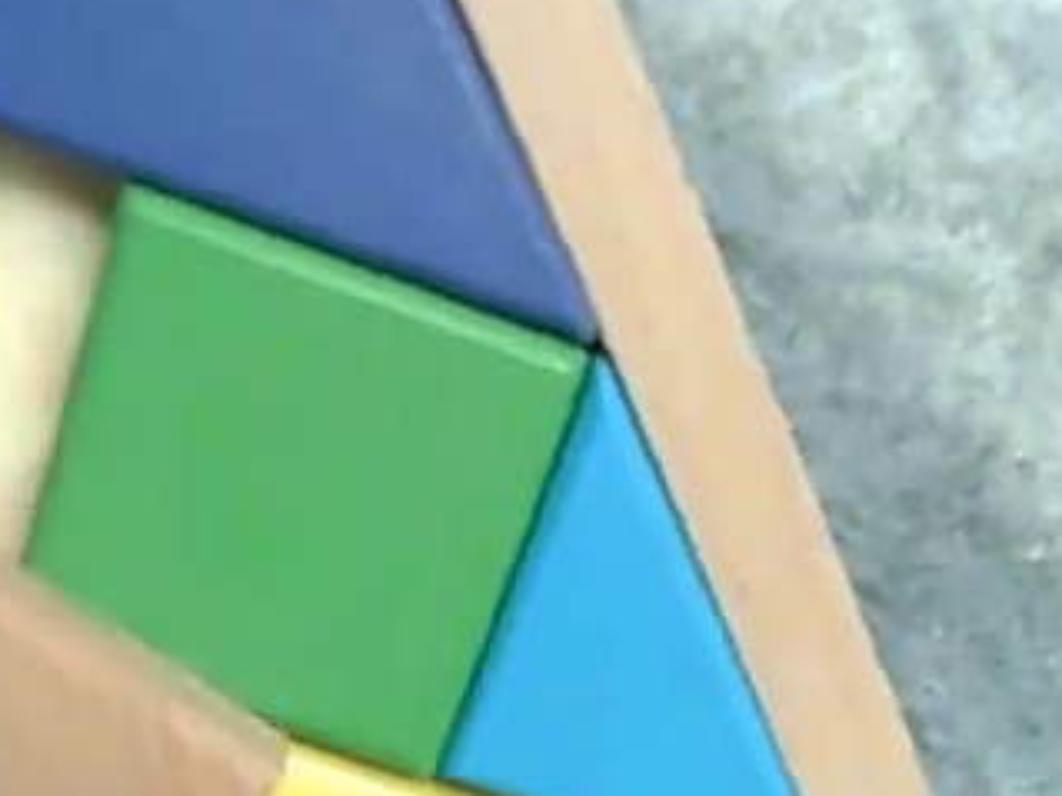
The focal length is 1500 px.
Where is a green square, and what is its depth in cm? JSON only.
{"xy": [304, 447], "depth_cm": 11.0}
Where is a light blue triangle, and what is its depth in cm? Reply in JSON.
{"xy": [617, 717], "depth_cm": 11.6}
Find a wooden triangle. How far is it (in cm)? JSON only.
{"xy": [104, 781], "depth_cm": 11.1}
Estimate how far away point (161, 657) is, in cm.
11.4
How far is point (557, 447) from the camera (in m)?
0.111
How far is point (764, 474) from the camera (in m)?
0.112
